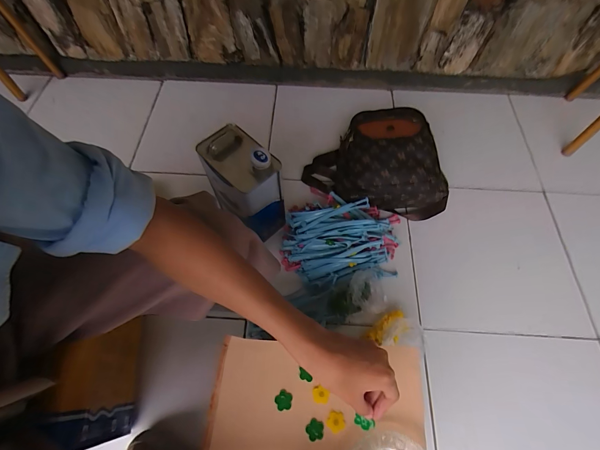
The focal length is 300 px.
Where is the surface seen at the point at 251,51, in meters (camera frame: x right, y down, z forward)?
(-0.149, -0.529, 0.925)

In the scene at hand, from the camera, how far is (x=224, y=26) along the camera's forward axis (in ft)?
2.840

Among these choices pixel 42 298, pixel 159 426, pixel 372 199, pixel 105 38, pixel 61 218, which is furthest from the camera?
pixel 105 38

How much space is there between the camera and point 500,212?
0.787 metres

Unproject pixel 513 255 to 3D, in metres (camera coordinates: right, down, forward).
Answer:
(0.526, 0.074, 0.748)

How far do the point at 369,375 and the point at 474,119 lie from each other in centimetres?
106.0

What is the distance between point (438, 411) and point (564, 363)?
290 mm

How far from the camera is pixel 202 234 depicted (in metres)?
0.307

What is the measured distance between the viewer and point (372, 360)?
0.308 meters

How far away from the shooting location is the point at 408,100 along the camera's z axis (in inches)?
41.42

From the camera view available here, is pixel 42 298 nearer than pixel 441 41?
Yes

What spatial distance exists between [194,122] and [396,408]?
1.082 meters

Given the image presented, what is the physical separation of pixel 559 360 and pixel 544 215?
335 mm

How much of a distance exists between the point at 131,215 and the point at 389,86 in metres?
0.981

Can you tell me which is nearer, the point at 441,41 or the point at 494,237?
the point at 494,237

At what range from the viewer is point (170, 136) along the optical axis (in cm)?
115.6

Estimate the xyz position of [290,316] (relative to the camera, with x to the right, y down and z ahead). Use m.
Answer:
(-0.010, 0.091, 0.302)

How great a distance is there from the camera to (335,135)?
110.8cm

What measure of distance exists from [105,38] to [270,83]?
1.648ft

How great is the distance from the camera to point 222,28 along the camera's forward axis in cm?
87.0

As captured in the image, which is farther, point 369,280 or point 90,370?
point 369,280

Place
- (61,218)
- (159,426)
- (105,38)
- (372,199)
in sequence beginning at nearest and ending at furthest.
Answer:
(61,218)
(159,426)
(372,199)
(105,38)

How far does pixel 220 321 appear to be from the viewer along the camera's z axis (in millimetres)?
699
